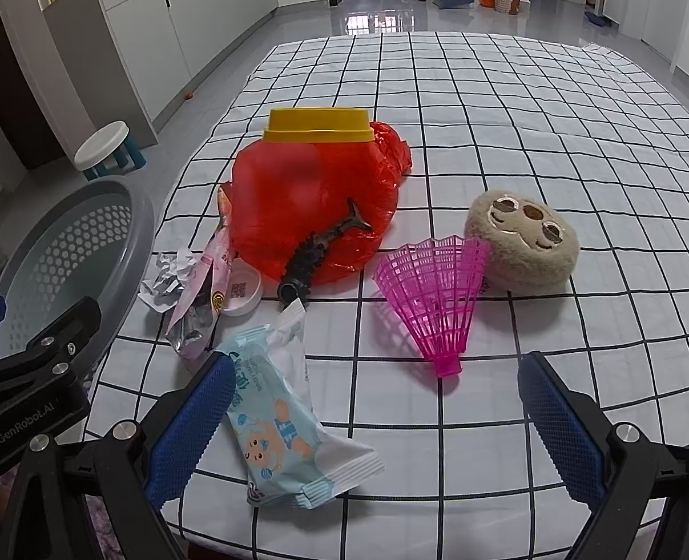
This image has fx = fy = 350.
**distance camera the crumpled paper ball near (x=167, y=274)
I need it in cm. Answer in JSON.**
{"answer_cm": 22.1}

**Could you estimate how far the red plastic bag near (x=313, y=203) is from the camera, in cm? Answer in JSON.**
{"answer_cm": 20.8}

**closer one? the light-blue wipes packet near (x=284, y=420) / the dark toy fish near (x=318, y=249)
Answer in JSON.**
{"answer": "light-blue wipes packet"}

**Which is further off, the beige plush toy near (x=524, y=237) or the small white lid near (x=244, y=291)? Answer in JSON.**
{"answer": "small white lid"}

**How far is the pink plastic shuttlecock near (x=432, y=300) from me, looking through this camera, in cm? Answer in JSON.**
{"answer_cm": 18.1}

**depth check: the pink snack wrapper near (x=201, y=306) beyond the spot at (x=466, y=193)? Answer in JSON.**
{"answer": false}

